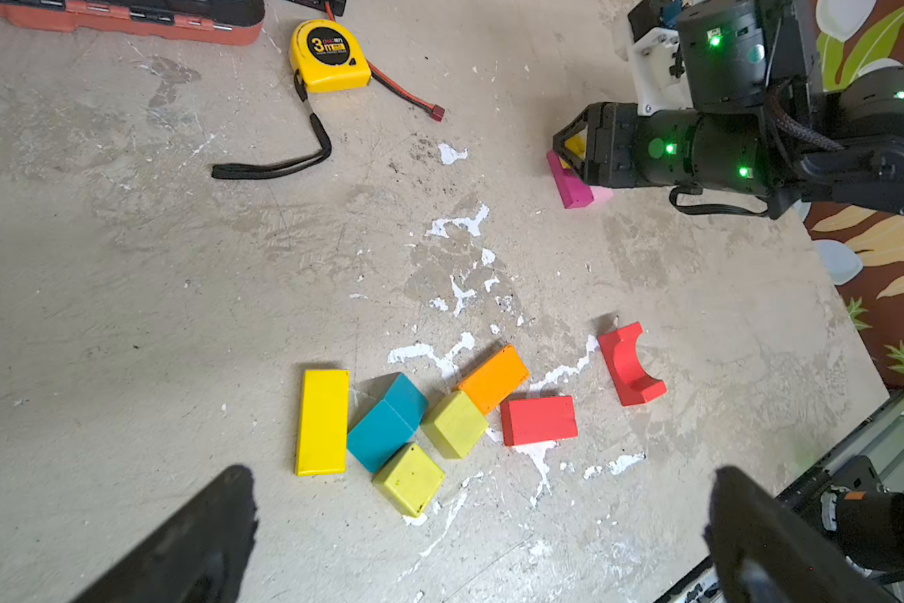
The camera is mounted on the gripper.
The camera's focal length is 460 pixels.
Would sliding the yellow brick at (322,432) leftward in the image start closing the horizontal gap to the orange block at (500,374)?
no
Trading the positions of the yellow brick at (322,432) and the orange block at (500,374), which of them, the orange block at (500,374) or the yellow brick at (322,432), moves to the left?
the orange block
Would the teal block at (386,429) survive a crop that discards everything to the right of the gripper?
yes
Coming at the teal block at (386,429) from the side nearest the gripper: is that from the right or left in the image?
right
